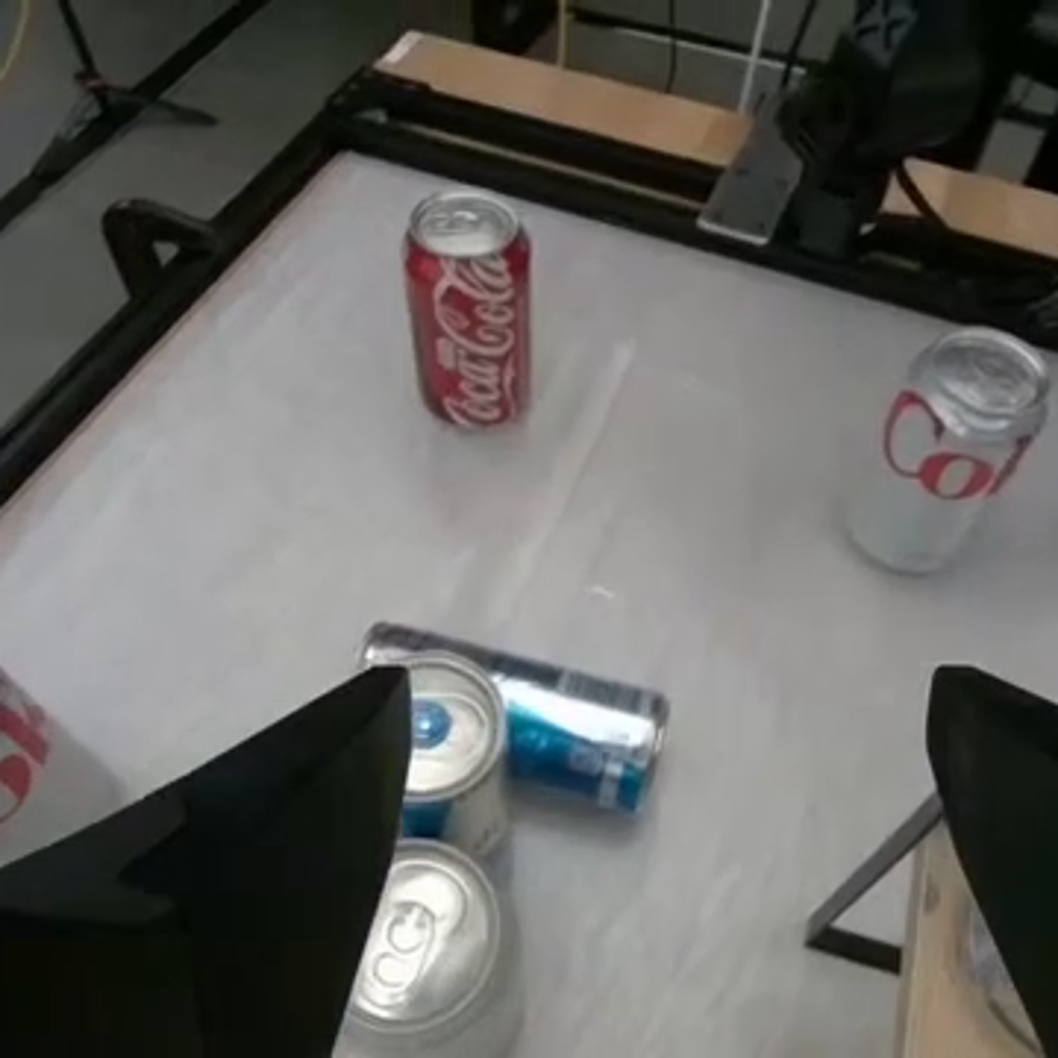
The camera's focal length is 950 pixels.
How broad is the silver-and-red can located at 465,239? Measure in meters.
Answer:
0.061 meters
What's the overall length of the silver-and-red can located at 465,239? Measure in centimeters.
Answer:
12.5 centimeters
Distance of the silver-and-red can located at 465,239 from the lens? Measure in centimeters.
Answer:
45.7 centimeters
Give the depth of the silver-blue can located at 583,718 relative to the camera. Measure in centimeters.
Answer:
39.2 centimeters
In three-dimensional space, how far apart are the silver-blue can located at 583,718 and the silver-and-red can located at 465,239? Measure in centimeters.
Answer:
23.4 centimeters
